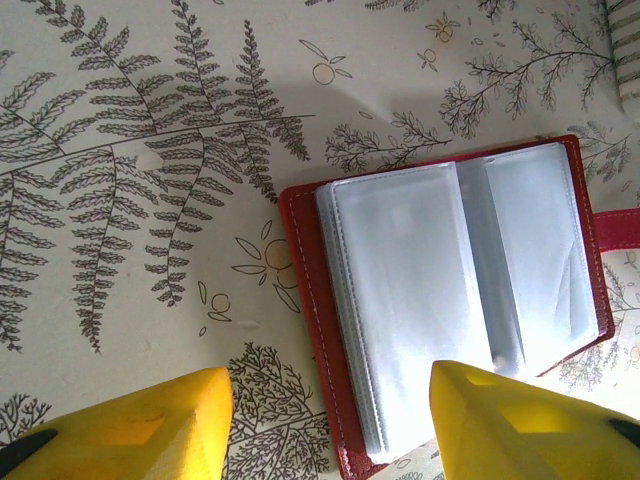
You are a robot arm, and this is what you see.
pixel (400, 99) depth value (inches) ... 6.1
the holder at (441, 300) distance from lens (inches) ... 5.6
distance from camera to pixel (306, 27) (inches) ... 5.4
range to pixel (400, 140) (inches) ... 6.0
pixel (124, 325) or pixel (283, 88) farther away ... pixel (283, 88)
